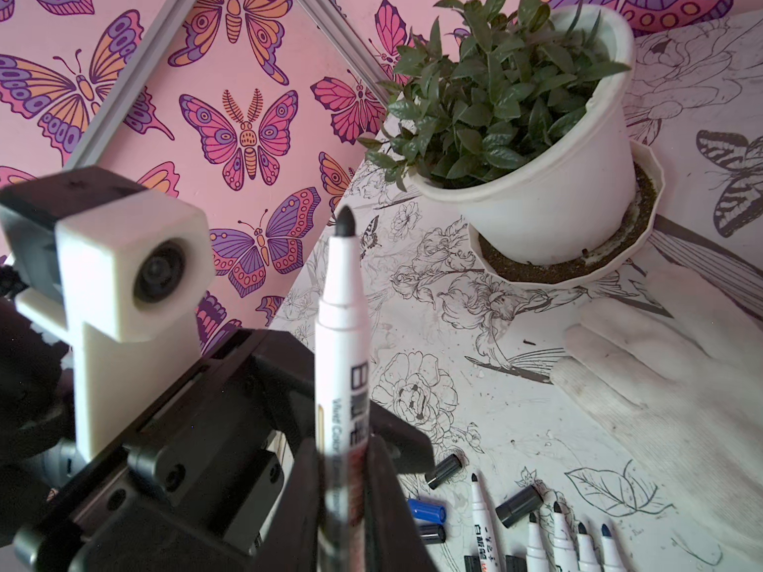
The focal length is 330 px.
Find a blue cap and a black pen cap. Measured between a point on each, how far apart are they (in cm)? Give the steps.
Blue cap: pixel (432, 513), depth ≈ 29.4 cm
Black pen cap: pixel (524, 502), depth ≈ 25.1 cm
Difference in the image plane ≈ 6.8 cm
Depth difference = 29.4 − 25.1 = 4.3 cm
Distance = √(difference in the image plane² + depth difference²) = √(6.8² + 4.3²) = 8.0 cm
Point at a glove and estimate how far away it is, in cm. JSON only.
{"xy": [706, 404], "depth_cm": 21.1}
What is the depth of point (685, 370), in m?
0.22
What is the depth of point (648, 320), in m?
0.25
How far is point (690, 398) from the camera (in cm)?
21.7
